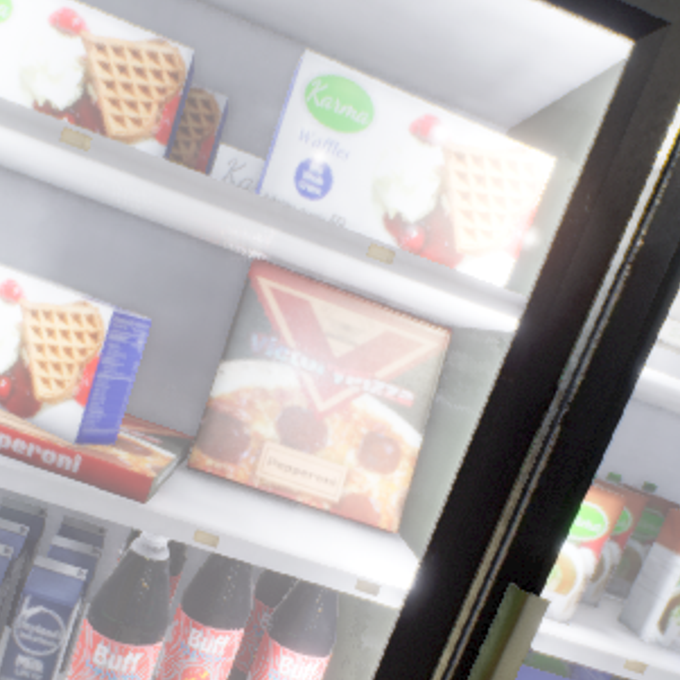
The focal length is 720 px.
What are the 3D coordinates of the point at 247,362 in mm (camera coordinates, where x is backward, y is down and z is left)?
(-1271, 48, 166)

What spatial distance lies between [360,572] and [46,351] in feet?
1.80

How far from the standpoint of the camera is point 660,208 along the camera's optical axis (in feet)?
3.21

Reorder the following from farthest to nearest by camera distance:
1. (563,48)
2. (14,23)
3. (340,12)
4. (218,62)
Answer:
(218,62) → (340,12) → (563,48) → (14,23)

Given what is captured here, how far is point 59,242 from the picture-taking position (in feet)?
4.92

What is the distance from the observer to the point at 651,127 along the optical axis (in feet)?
3.19

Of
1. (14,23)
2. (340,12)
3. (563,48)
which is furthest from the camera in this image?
(340,12)

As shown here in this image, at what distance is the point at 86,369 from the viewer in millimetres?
982

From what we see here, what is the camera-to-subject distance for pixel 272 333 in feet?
4.26

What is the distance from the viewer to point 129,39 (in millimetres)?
1153

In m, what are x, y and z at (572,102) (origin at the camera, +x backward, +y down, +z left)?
(-1.33, -0.37, -0.37)

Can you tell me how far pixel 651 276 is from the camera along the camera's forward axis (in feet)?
3.22

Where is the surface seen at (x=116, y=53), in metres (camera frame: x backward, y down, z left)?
(-1.15, -0.41, 0.34)

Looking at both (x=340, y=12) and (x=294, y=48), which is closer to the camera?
(x=340, y=12)

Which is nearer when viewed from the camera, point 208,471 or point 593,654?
point 593,654

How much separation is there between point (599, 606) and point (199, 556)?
0.84m

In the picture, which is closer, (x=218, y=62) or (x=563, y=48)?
(x=563, y=48)

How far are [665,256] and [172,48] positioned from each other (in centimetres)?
75

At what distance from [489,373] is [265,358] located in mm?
379

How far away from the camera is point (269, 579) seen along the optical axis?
1.32m

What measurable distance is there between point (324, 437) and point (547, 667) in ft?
2.39

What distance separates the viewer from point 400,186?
3.46ft
